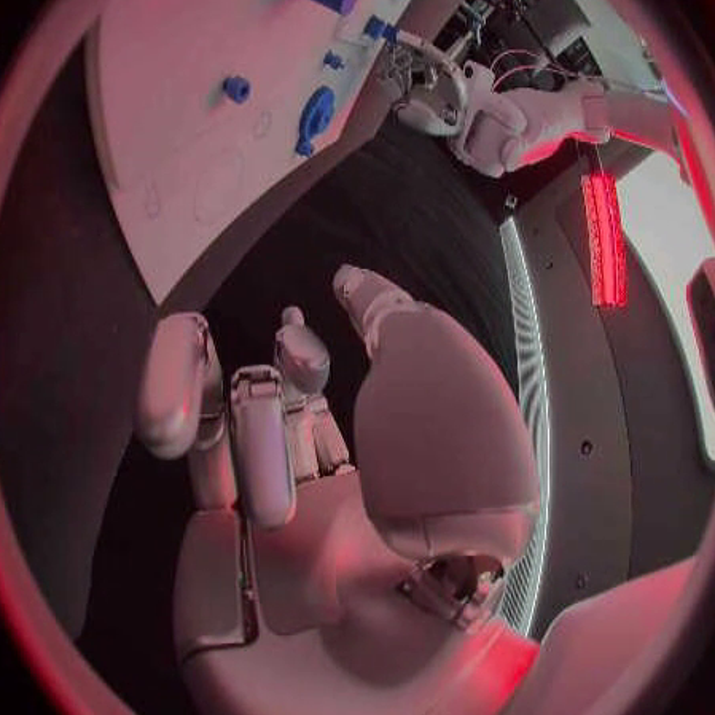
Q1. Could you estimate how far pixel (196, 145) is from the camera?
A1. From the lens, pixel (196, 145) is about 9.6 cm away.

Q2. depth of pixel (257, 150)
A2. Pixel (257, 150) lies at roughly 16.6 cm from the camera.

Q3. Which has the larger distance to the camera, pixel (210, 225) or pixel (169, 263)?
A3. Between pixel (210, 225) and pixel (169, 263), the greater distance from the camera belongs to pixel (210, 225).

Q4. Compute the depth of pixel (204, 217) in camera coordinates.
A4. From the look of it, pixel (204, 217) is 15.8 cm from the camera.

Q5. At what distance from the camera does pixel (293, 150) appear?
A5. Pixel (293, 150) has a depth from the camera of 23.2 cm.

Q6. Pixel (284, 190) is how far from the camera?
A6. Pixel (284, 190) sits 31.4 cm from the camera.

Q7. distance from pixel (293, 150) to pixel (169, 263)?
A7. A straight line from pixel (293, 150) to pixel (169, 263) would be 20.0 cm long.

